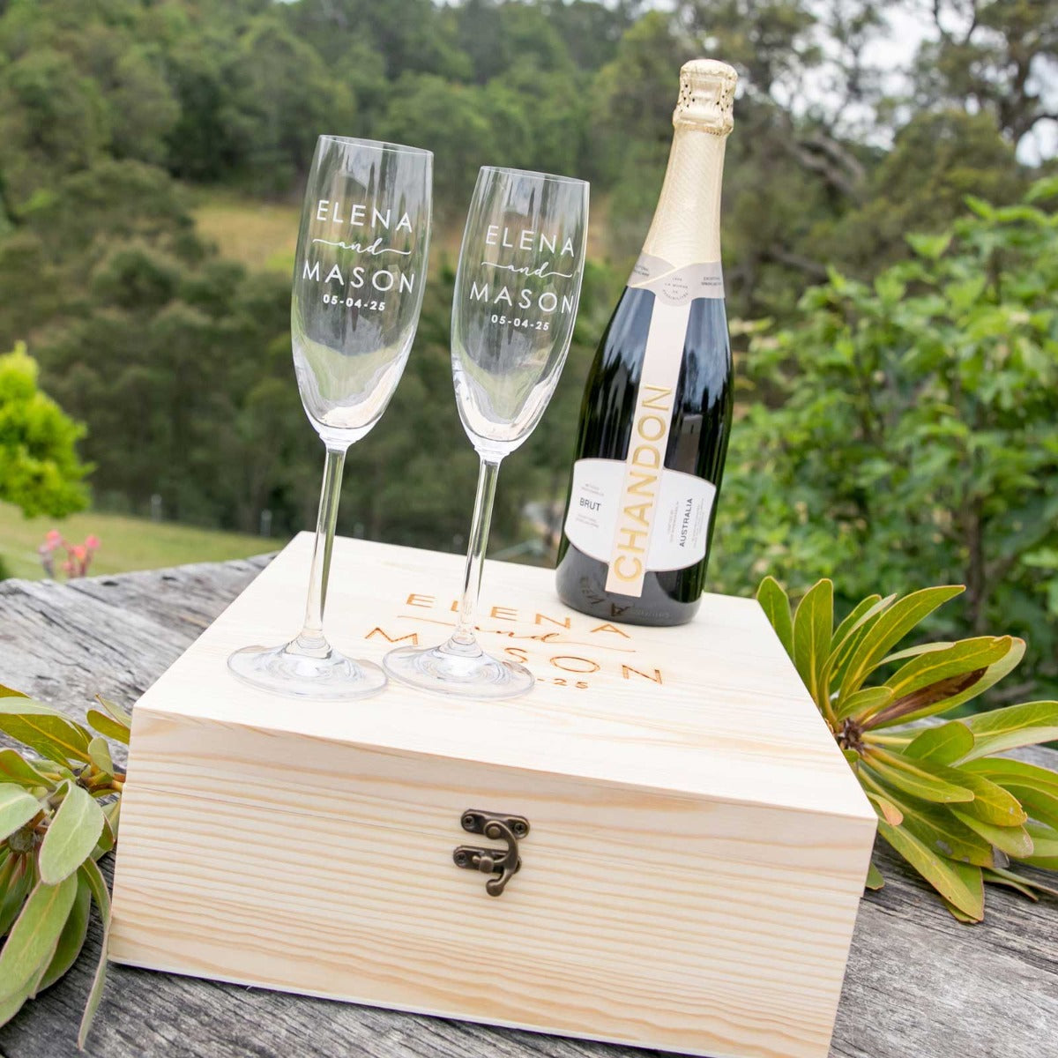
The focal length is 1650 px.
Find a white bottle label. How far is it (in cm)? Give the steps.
Location: (642, 482)
Endpoints: (626, 593), (677, 270)
Size in the image = sqrt((677 - 626)**2 + (593 - 270)**2) = 327 px
Actual size ~ 18.5 cm
Distance = focal length * actual size / size in the image = 1650 * 18.5 / 327 = 93.3 cm
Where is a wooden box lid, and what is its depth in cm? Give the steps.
Location: (573, 703)
Endpoints: (208, 629), (832, 740)
Size in the image = sqrt((832 - 208)**2 + (740 - 629)**2) = 634 px
Actual size ~ 30.9 cm
Distance = focal length * actual size / size in the image = 1650 * 30.9 / 634 = 80.4 cm
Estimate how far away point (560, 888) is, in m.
0.72
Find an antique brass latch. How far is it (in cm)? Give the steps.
Location: (492, 856)
Endpoints: (492, 813), (493, 895)
Size in the image = sqrt((493 - 492)**2 + (895 - 813)**2) = 82 px
Actual size ~ 3.6 cm
Distance = focal length * actual size / size in the image = 1650 * 3.6 / 82 = 72.4 cm
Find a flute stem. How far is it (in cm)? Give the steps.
Location: (322, 557)
Endpoints: (309, 655), (337, 448)
Size in the image = sqrt((337 - 309)**2 + (655 - 448)**2) = 209 px
Actual size ~ 9.5 cm
Distance = focal length * actual size / size in the image = 1650 * 9.5 / 209 = 75.0 cm
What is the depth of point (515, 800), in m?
0.71
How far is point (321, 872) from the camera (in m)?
0.72
